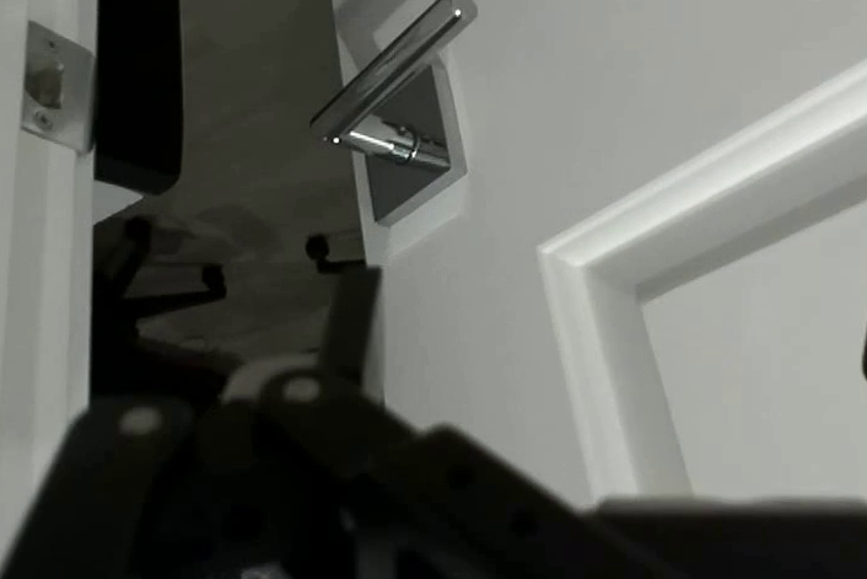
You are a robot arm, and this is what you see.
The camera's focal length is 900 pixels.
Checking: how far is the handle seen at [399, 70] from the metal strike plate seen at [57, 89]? 15.4cm
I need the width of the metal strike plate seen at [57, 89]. 3.2cm
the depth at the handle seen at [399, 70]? 43.0cm
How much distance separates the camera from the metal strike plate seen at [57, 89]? 40.4cm
